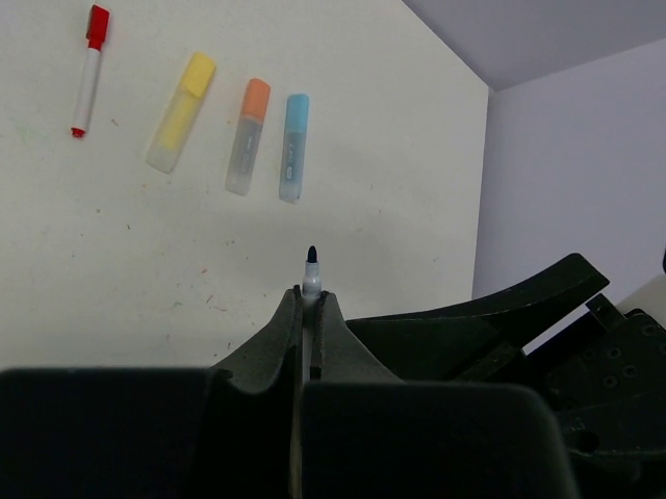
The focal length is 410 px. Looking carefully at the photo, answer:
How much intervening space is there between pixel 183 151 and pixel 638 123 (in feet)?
2.203

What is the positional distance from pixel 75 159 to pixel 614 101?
76.4 cm

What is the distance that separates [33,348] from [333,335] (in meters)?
0.302

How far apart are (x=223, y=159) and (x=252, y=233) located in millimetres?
79

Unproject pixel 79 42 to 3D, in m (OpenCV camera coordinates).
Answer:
(-0.200, -0.167, 0.320)

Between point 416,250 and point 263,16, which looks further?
point 416,250

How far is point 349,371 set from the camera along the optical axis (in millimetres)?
77

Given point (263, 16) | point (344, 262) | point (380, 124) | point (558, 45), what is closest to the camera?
point (263, 16)

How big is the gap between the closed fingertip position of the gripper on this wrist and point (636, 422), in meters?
0.108

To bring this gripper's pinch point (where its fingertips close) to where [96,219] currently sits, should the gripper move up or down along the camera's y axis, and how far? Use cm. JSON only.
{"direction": "up", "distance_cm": 4.4}

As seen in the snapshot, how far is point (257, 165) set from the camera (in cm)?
43.0

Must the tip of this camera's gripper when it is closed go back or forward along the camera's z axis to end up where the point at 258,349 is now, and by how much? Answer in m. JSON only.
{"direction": "back", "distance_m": 0.060}

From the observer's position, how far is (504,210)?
757mm

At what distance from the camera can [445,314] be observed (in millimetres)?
182

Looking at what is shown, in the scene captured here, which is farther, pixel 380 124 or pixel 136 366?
pixel 380 124

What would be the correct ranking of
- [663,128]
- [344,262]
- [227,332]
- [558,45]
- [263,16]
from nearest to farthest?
[227,332] → [263,16] → [344,262] → [663,128] → [558,45]

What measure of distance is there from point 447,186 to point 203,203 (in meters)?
0.431

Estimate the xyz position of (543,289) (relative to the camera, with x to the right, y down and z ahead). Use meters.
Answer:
(0.095, 0.017, 0.181)

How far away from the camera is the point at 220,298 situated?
399mm

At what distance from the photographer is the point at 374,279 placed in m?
0.550

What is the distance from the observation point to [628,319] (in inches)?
6.29

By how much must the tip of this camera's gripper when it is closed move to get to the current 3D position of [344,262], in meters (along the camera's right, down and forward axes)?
(0.023, -0.005, 0.365)

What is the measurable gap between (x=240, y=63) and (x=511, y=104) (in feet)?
1.919

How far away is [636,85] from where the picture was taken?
0.638m

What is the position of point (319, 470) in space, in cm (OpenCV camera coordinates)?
(-0.1, 1.6, 2.9)

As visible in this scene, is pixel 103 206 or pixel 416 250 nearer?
pixel 103 206

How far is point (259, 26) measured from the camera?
1.424 feet
